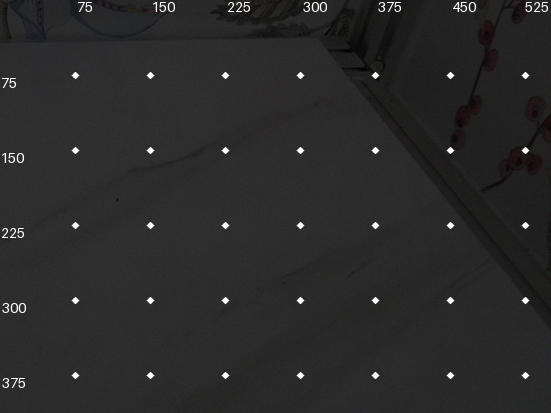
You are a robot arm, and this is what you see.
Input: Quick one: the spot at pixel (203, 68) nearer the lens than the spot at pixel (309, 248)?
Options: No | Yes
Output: No
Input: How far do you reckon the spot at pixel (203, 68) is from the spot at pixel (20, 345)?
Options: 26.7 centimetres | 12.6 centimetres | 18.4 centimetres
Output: 26.7 centimetres
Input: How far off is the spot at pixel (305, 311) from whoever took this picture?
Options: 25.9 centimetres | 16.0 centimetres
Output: 25.9 centimetres
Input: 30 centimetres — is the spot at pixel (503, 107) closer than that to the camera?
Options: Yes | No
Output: No
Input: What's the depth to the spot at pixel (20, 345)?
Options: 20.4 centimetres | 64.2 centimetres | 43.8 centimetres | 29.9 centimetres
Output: 20.4 centimetres
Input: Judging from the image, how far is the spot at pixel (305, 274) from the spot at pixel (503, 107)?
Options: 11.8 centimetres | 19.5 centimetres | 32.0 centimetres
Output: 19.5 centimetres
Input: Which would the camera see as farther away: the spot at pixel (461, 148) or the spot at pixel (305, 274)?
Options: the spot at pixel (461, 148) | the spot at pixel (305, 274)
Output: the spot at pixel (461, 148)
